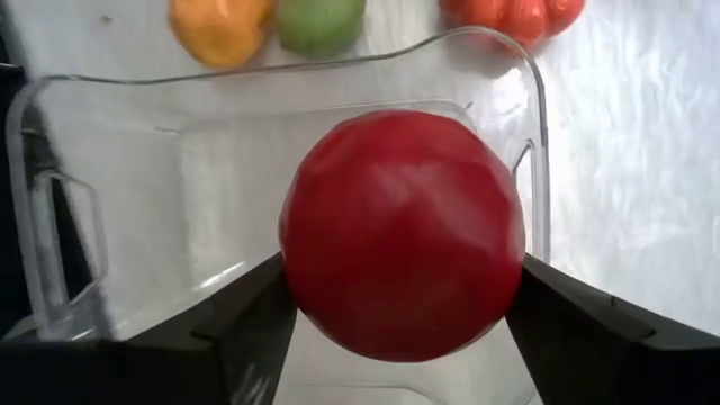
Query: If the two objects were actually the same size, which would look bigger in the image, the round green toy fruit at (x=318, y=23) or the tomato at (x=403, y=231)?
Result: the tomato
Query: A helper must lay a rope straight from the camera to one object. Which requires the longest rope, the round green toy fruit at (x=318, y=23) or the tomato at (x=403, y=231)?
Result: the round green toy fruit
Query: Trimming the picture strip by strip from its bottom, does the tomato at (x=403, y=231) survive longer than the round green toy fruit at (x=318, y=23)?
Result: no
